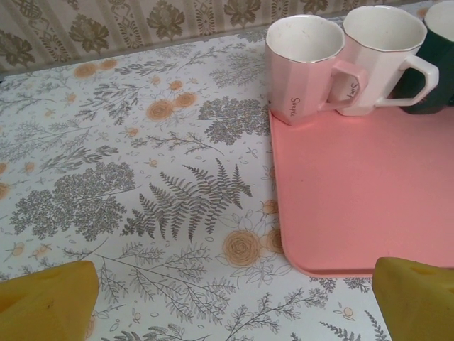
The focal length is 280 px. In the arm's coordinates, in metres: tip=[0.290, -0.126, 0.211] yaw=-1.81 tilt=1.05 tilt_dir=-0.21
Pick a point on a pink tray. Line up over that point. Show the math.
Pink tray: at (366, 181)
Where the gripper would land: (246, 325)
Offset right in the image ~ 0.146 m
Offset up in the image ~ 0.144 m
Image right, in the arm's axes = (cos(yaw), sin(yaw)) = (cos(-1.81), sin(-1.81)) = (-0.237, -0.972)
Image up, in the arm's axes = (-sin(yaw), cos(yaw)) = (0.972, -0.237)
Move = offset right * image right + offset up * image up = 0.146 * (-0.237, -0.972) + 0.144 * (0.972, -0.237) = (0.105, -0.176) m
Target = tip + move = (0.290, -0.126) + (0.105, -0.176) = (0.395, -0.302) m
Distance to move = sqrt(0.105**2 + (-0.176)**2) = 0.205 m
Already lined up (within 0.02 m)? 0.205 >= 0.02, so no
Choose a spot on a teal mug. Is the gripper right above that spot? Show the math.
Teal mug: at (437, 49)
Where the gripper would land: (246, 325)
Offset right in the image ~ 0.211 m
Offset up in the image ~ 0.237 m
Image right, in the arm's axes = (cos(yaw), sin(yaw)) = (cos(-1.81), sin(-1.81)) = (-0.237, -0.972)
Image up, in the arm's axes = (-sin(yaw), cos(yaw)) = (0.972, -0.237)
Move = offset right * image right + offset up * image up = 0.211 * (-0.237, -0.972) + 0.237 * (0.972, -0.237) = (0.180, -0.261) m
Target = tip + move = (0.290, -0.126) + (0.180, -0.261) = (0.470, -0.387) m
Distance to move = sqrt(0.180**2 + (-0.261)**2) = 0.317 m
Lined up (within 0.02 m)? 0.317 >= 0.02, so no
